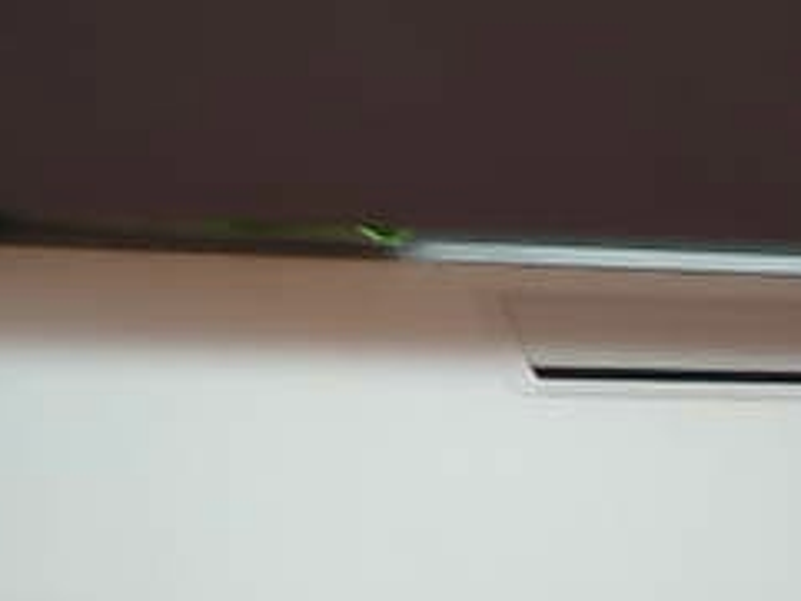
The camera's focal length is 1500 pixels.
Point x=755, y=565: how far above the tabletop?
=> About 0.0 cm
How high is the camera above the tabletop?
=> About 32.0 cm
